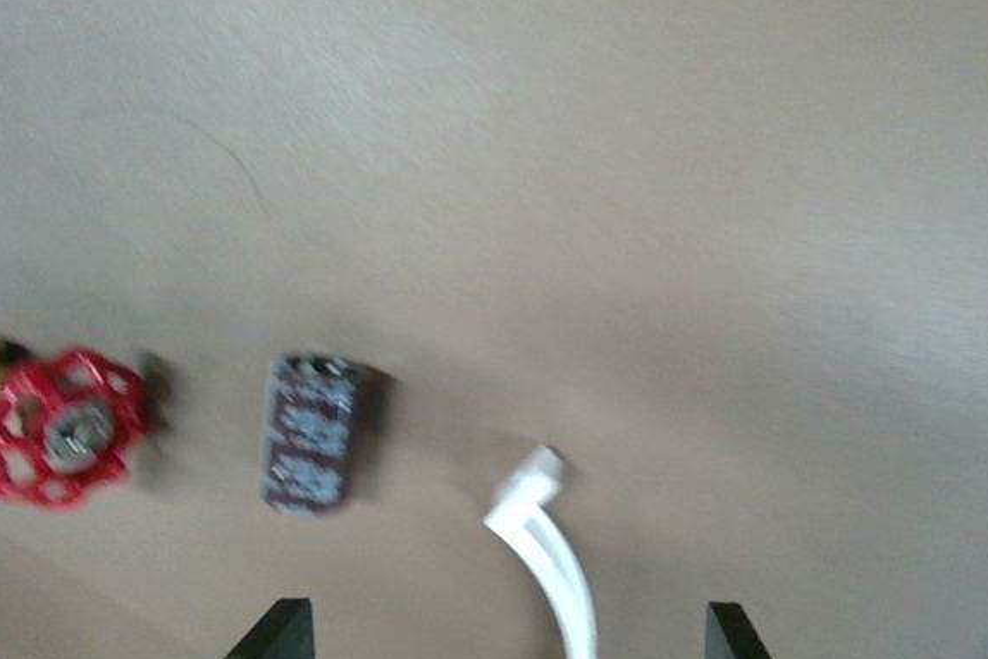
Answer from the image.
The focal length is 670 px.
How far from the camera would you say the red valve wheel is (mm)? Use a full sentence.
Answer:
Relative to the camera, the red valve wheel sits at a depth of 197 mm.
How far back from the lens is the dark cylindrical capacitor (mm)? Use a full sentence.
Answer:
The dark cylindrical capacitor has a depth from the camera of 204 mm.
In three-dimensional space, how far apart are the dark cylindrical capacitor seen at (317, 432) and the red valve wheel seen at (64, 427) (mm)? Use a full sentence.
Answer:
The actual distance between the dark cylindrical capacitor and the red valve wheel is close to 74 mm.
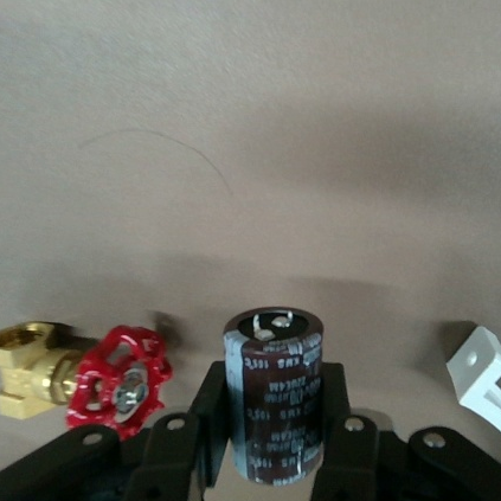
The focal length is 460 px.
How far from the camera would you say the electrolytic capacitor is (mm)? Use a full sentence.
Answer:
Relative to the camera, the electrolytic capacitor sits at a depth of 128 mm.
